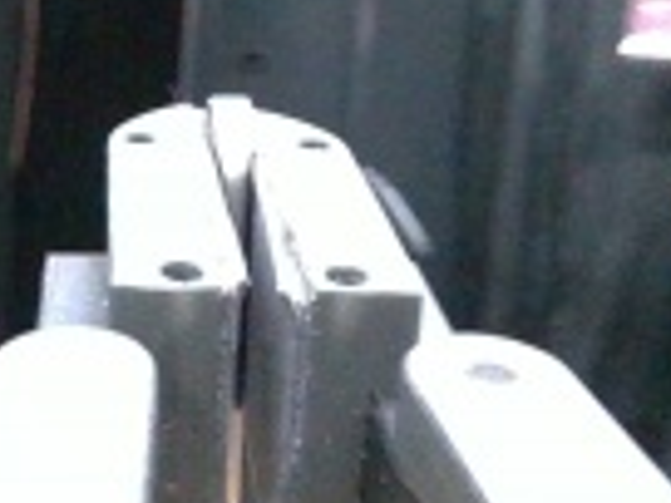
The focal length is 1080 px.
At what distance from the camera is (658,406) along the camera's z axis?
2.122 m

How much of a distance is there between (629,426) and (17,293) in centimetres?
116.9

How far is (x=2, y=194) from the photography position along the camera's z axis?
1559 millimetres

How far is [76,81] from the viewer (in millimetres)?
1522

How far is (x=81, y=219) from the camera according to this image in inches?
62.05

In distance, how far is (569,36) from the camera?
6.878 ft

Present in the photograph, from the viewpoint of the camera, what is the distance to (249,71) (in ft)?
5.457

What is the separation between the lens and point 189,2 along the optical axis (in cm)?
151.8

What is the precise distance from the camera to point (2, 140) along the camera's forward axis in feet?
5.030

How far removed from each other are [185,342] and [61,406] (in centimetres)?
1.4

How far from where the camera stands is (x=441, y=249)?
6.854 feet

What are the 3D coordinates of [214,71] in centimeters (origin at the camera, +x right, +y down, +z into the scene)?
(-19.3, -28.5, 168.0)

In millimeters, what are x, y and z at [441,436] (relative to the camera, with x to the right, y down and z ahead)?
(6, 11, 69)

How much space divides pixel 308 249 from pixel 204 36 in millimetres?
1643

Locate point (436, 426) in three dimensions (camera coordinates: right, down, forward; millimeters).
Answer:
(6, 11, 70)

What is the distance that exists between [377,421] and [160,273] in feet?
0.061
